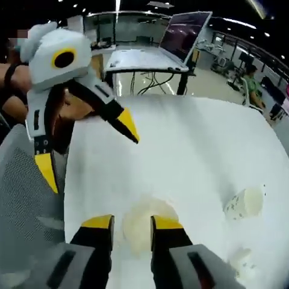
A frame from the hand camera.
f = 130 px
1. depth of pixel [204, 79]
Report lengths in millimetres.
about 2782 mm
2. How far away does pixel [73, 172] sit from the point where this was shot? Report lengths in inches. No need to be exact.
about 11 in
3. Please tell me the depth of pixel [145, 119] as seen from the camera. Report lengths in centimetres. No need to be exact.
about 40 cm
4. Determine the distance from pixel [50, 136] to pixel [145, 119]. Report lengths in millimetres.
about 314 mm
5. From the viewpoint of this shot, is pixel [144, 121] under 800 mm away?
yes
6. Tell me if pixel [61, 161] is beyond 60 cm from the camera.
no
